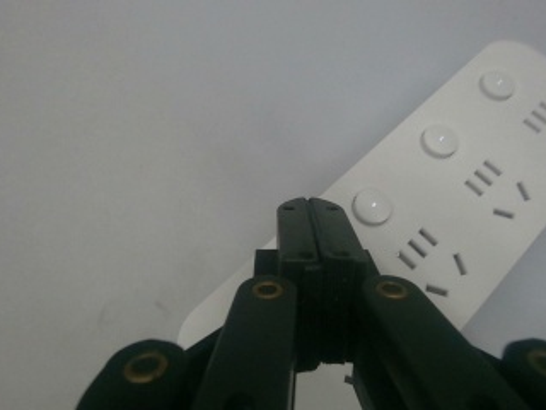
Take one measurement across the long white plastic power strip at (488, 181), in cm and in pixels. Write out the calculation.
Physical size ≈ 6.4 cm
Edge pixels: (409, 117), (543, 226)
Size in pixels = sqrt((543 - 409)^2 + (226 - 117)^2) = 173 px
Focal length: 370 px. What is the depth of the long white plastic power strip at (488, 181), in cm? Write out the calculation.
Distance from the camera = focal length * physical size / size in pixels = 370 * 6.4 / 173 = 13.7 cm
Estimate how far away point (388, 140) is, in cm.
14.9
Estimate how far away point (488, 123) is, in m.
0.153
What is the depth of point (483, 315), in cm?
15.5
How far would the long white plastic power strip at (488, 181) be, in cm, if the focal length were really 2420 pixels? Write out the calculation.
Distance from the camera = focal length * physical size / size in pixels = 2420 * 6.4 / 173 = 89.5 cm
